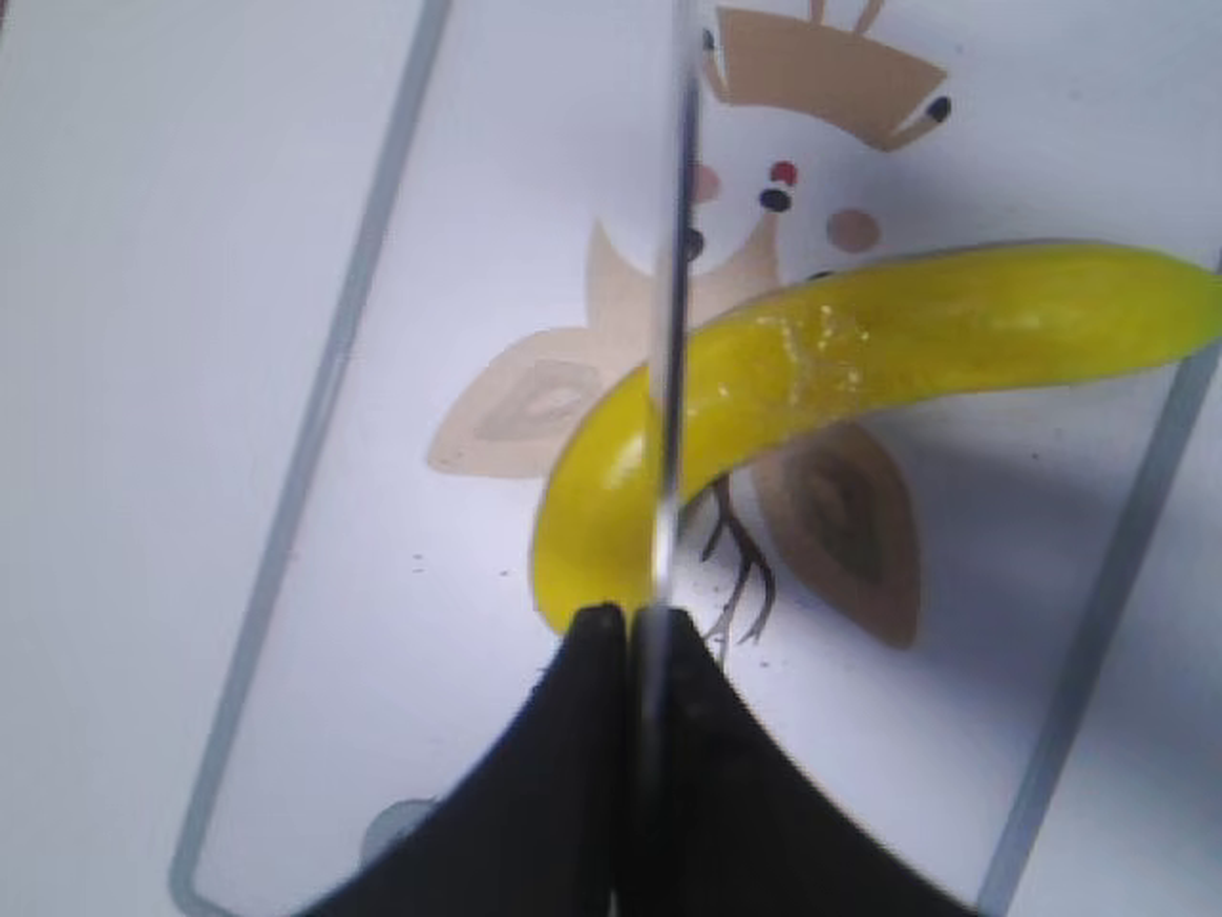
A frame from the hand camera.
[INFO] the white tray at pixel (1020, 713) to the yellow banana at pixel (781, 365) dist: 11.4 centimetres
